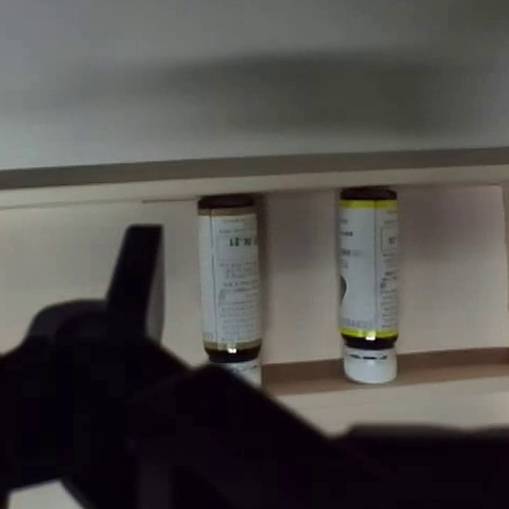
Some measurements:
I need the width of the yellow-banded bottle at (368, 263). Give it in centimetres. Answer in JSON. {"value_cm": 2.4}
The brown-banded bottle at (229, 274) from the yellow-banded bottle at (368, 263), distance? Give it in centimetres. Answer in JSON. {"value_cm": 5.8}
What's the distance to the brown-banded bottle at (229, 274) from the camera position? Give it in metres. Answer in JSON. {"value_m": 0.308}
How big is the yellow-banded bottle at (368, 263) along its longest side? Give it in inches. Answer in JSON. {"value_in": 3.2}
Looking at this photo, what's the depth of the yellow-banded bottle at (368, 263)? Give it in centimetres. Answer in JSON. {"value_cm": 32.0}
